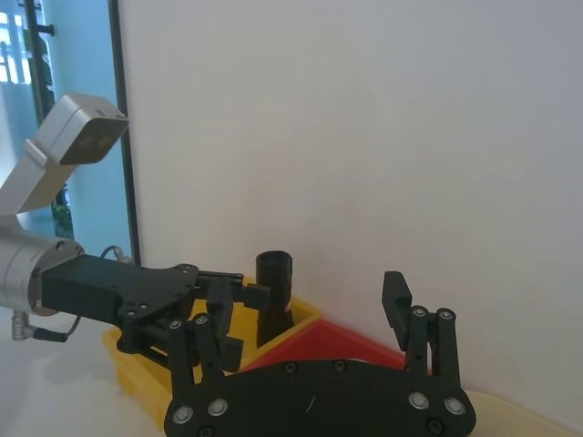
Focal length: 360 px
What's the camera depth reading for point x=506, y=58 in meters? Return JSON.
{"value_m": 0.312}
Point x=547, y=124 and point x=242, y=166: how much farther off is the second one in meters? Return JSON.
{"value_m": 0.291}
Tell me the distance between the camera and point x=219, y=157. (Unit: meters) Return JSON.
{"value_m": 0.624}
